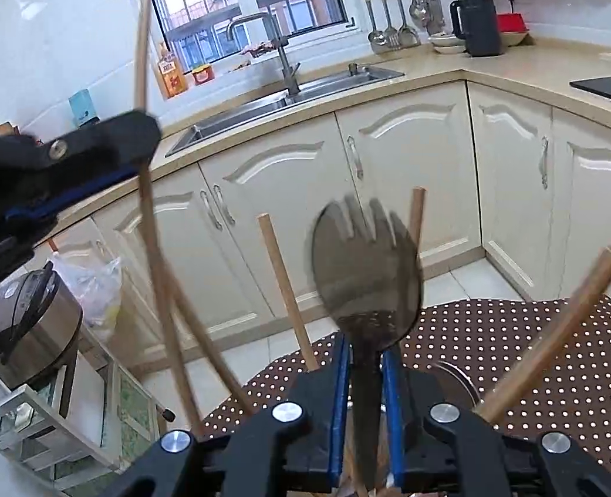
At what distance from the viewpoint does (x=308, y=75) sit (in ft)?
4.790

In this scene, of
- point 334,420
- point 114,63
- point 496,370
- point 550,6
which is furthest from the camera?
point 114,63

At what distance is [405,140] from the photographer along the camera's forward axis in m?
1.066

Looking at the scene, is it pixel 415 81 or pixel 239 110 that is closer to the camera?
pixel 415 81

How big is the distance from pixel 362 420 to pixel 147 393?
1.365m

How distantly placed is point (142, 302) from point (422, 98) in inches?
48.67

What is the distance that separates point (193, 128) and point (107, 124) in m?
1.508

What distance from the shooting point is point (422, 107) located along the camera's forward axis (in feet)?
3.333

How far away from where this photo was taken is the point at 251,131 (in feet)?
3.356

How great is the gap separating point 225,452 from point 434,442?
0.047 meters

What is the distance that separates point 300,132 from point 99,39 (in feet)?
3.693

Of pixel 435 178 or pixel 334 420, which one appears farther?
pixel 435 178

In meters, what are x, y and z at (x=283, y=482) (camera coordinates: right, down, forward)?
(-0.006, 0.047, 0.062)

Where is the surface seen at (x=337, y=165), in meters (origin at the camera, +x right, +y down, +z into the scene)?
(0.094, -0.254, 1.093)

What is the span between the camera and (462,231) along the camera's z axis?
1.247 m

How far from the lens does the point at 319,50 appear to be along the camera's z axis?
4.724 feet

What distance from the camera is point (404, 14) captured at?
134.2 cm

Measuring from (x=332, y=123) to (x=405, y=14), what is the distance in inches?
32.82

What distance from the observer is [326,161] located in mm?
1084

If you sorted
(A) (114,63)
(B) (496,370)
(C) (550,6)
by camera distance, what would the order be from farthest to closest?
(A) (114,63) > (C) (550,6) > (B) (496,370)

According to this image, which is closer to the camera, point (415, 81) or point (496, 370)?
point (496, 370)

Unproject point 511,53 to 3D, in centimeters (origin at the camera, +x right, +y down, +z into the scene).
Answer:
(74.3, -75.6, 105.6)

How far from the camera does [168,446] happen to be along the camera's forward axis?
2.63 inches
